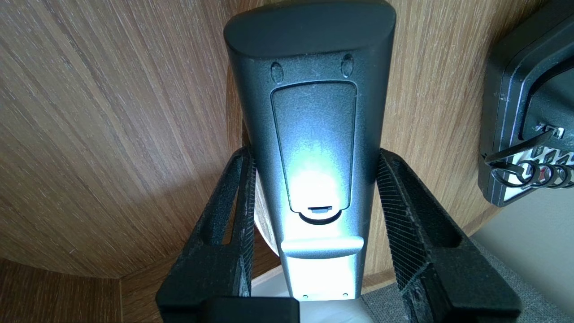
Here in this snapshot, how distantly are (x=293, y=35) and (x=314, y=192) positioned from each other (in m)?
0.053

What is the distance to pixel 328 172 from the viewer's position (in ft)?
0.324

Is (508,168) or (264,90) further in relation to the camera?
(508,168)

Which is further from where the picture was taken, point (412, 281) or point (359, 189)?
point (359, 189)

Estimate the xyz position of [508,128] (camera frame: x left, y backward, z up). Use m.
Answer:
(-0.126, -0.166, 0.020)

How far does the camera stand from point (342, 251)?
0.414ft

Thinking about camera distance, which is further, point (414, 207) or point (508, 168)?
point (508, 168)

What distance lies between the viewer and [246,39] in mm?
76

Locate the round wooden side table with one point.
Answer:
[112, 135]

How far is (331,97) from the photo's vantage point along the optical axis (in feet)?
0.269

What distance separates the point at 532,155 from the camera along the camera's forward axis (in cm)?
17.5

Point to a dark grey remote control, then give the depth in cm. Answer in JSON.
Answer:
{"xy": [314, 112], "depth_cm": 8.5}

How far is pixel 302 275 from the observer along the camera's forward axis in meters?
0.139

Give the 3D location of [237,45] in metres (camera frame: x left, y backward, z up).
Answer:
(0.014, -0.077, 0.031)

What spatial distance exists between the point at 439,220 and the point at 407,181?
1.7 cm

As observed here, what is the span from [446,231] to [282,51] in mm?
63

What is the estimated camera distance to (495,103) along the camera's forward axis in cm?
16.4

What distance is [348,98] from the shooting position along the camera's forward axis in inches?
3.22
